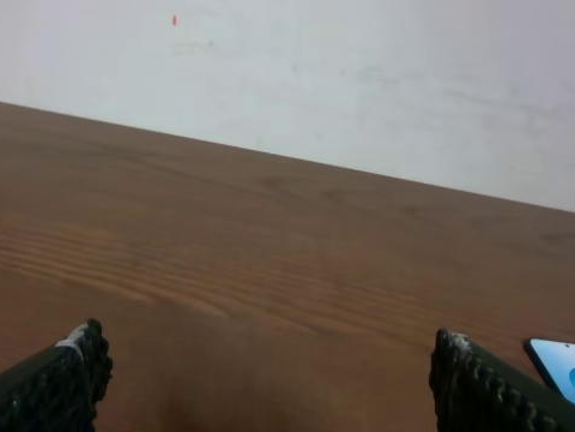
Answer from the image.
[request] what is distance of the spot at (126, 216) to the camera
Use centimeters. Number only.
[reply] 40.7
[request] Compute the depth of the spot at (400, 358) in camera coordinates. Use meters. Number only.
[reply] 0.314
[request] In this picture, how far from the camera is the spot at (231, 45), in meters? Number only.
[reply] 0.541
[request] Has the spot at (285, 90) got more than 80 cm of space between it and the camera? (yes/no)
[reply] No.
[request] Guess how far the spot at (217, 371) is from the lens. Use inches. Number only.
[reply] 10.8
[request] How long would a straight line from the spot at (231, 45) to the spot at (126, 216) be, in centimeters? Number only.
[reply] 28.9
